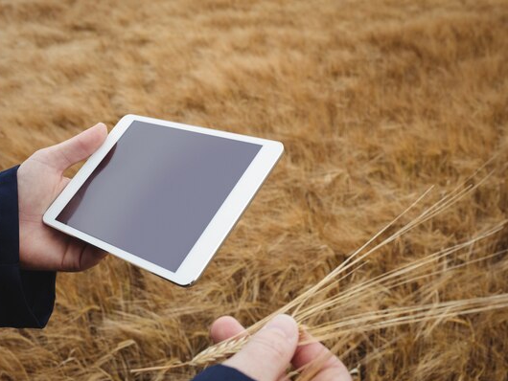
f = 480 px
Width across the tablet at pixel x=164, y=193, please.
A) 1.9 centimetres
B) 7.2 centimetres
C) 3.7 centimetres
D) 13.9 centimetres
D) 13.9 centimetres
